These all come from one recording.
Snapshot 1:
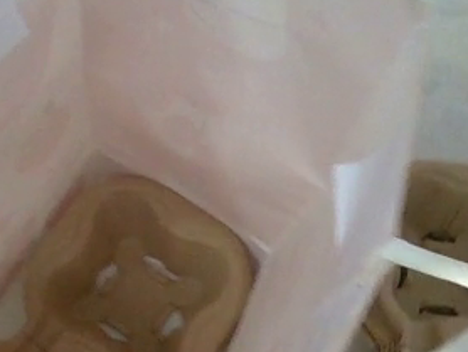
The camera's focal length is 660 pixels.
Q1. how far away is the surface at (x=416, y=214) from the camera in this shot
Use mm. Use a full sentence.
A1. The z-distance from the camera to the surface at (x=416, y=214) is 395 millimeters.

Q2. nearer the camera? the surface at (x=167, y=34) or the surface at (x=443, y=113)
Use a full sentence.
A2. In this photo, of the surface at (x=167, y=34) and the surface at (x=443, y=113), the one closer to the camera is the surface at (x=167, y=34).

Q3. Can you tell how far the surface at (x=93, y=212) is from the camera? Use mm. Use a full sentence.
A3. The surface at (x=93, y=212) lies at roughly 309 millimeters from the camera.

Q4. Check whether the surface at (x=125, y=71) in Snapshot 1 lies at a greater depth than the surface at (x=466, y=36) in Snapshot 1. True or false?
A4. false

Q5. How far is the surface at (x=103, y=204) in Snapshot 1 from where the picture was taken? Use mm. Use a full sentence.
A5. The camera depth at the surface at (x=103, y=204) in Snapshot 1 is 313 millimeters.

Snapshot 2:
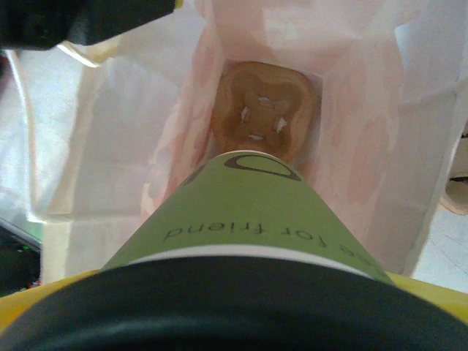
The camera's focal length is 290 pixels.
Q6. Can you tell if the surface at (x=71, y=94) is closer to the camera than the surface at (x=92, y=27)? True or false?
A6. false

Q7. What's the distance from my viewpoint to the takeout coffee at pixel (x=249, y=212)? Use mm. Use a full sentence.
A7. The takeout coffee at pixel (x=249, y=212) has a depth from the camera of 67 millimeters.

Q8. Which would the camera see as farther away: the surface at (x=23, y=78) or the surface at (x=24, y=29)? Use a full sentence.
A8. Of the surface at (x=23, y=78) and the surface at (x=24, y=29), the more remote from the camera is the surface at (x=23, y=78).

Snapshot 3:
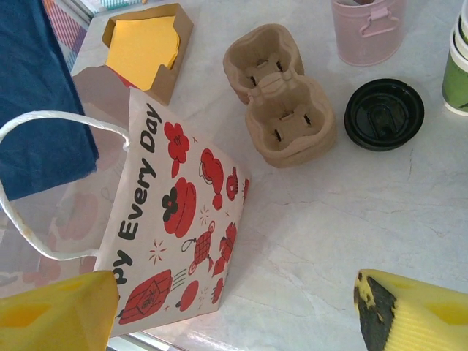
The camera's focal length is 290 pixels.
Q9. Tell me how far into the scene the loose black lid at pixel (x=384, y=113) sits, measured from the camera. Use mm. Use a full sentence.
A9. The loose black lid at pixel (x=384, y=113) is at a depth of 376 millimeters.

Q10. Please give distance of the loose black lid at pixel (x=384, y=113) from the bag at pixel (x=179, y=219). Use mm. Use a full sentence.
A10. The real-world distance between the loose black lid at pixel (x=384, y=113) and the bag at pixel (x=179, y=219) is approximately 298 millimeters.

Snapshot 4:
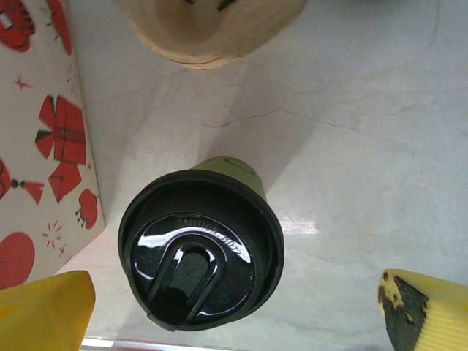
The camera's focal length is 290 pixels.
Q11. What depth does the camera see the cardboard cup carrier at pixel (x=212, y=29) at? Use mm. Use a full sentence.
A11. The distance between the camera and the cardboard cup carrier at pixel (x=212, y=29) comes out to 157 millimeters.

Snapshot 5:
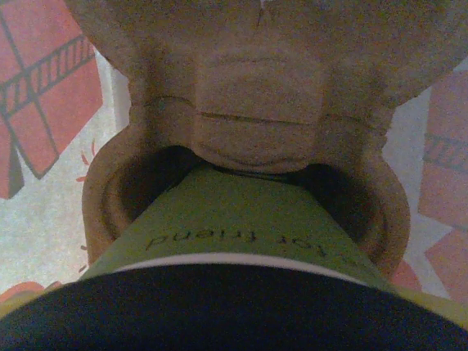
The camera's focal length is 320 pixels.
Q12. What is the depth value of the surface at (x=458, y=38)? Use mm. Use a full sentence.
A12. Relative to the camera, the surface at (x=458, y=38) sits at a depth of 80 millimeters.

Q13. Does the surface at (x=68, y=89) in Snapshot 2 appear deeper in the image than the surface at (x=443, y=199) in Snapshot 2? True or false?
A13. true

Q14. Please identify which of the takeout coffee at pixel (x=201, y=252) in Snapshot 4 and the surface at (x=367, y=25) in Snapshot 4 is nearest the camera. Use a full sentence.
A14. Of the takeout coffee at pixel (x=201, y=252) in Snapshot 4 and the surface at (x=367, y=25) in Snapshot 4, the one in front from the camera's view is the takeout coffee at pixel (x=201, y=252) in Snapshot 4.

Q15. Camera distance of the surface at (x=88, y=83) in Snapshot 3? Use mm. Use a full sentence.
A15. Looking through the camera, the surface at (x=88, y=83) in Snapshot 3 is about 279 millimeters away.

